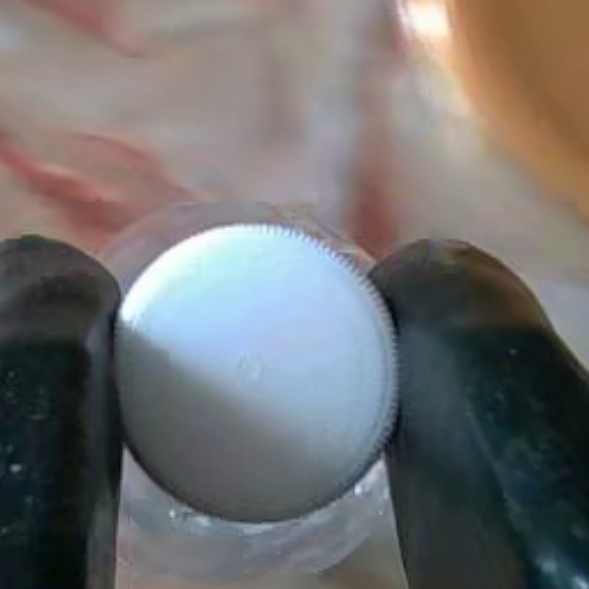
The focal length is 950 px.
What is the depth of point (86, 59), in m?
0.243
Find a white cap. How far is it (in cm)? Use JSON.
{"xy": [253, 367], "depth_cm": 8.5}
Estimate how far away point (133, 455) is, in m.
0.085
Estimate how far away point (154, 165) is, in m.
0.233
